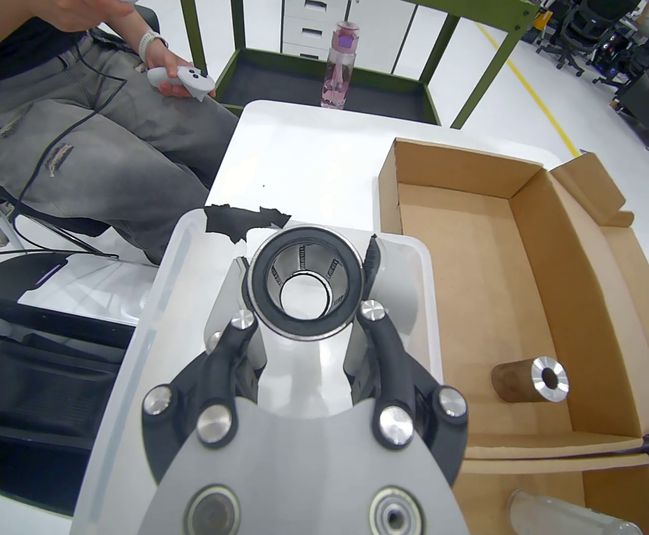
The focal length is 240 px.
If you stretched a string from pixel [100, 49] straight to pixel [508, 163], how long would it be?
76.3cm
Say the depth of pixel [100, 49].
43.7cm
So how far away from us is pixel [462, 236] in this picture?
32.0cm
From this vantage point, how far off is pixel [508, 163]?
31.0cm
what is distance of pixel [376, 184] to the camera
35.7cm
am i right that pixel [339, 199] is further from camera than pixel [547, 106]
no
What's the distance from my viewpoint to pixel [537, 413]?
22.7cm
